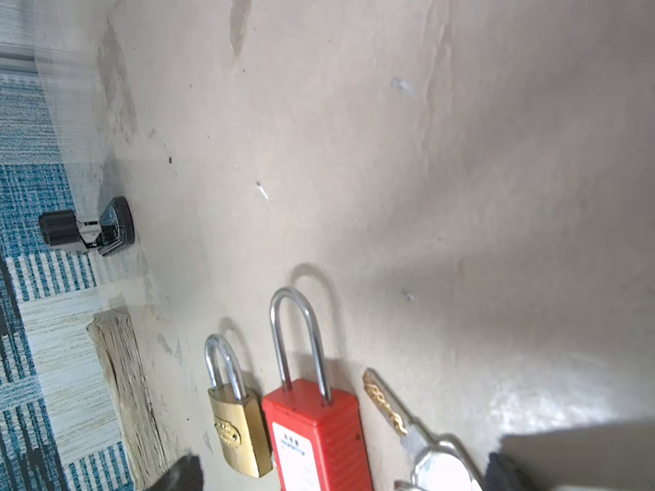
### If the wrist camera were aimed at the red padlock, which way should it pan to aim at the silver key at (443, 487), left or right?
right

### From the camera's view, the red padlock is on which side of the silver key at (443, 487): right or left?
left

